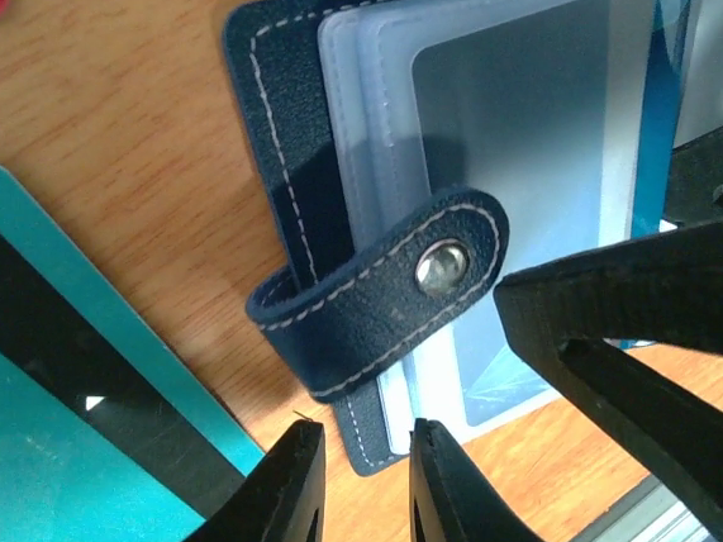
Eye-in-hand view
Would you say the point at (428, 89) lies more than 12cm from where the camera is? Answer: no
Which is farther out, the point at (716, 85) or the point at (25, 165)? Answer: point at (716, 85)
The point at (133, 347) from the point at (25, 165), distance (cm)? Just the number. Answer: 3.3
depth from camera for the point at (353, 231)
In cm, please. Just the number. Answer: 8.5
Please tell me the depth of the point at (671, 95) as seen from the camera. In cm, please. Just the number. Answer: 9.3
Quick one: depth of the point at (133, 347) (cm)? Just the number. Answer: 8.4
